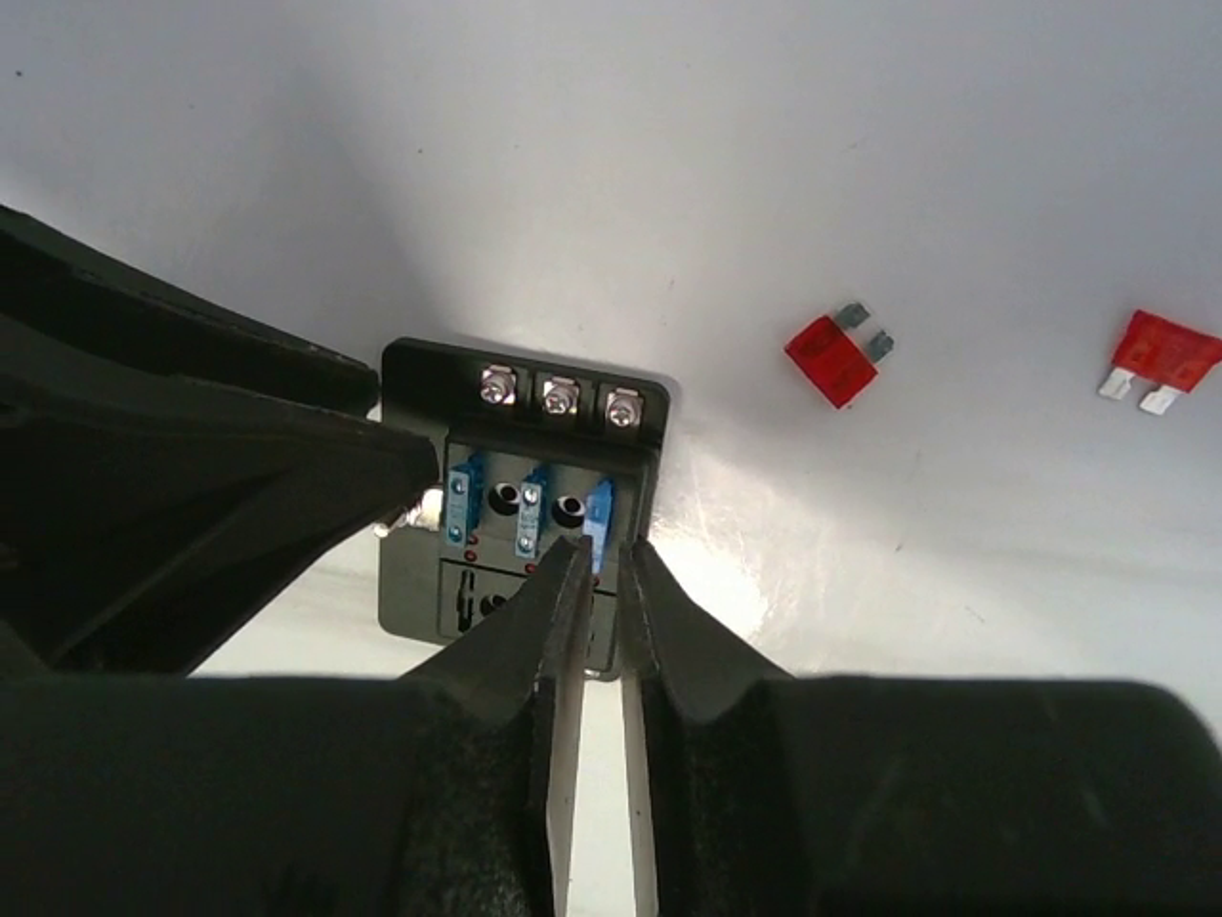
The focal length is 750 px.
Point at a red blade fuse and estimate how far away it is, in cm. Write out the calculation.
Position in the image: (1159, 352)
Endpoints: (1146, 412), (1178, 326)
Span in the image = √((1178 − 1146)² + (412 − 326)²) = 92 px
True span ≈ 1.9 cm
Distance = focal length × true span / span in the image = 750 × 1.9 / 92 = 15.5 cm
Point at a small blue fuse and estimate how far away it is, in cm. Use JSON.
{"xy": [600, 505], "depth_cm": 16.8}
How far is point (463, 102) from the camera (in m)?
0.161
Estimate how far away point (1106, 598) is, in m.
0.178
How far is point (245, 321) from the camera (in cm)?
15.6
